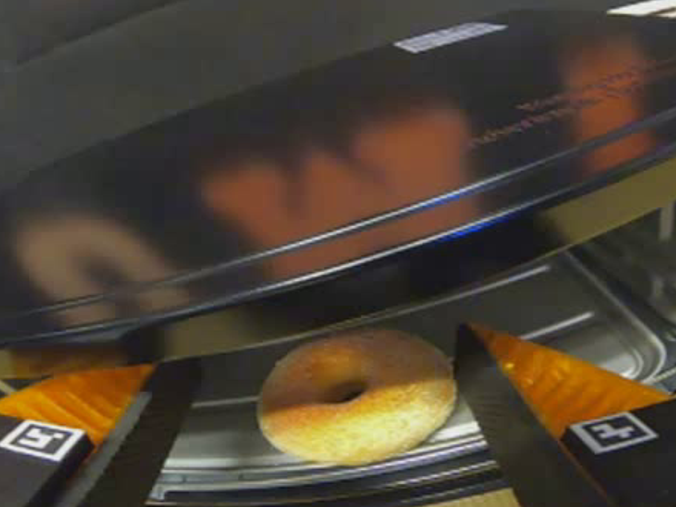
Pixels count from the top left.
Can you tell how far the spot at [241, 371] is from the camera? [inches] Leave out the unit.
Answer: 8.5
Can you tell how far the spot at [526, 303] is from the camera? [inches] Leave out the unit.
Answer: 7.5
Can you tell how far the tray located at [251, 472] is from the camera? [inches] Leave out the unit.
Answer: 6.4
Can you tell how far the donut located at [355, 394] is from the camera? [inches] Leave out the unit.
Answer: 6.3
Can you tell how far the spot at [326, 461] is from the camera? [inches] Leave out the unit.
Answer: 5.9
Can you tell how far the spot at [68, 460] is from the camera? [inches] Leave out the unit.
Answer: 2.9
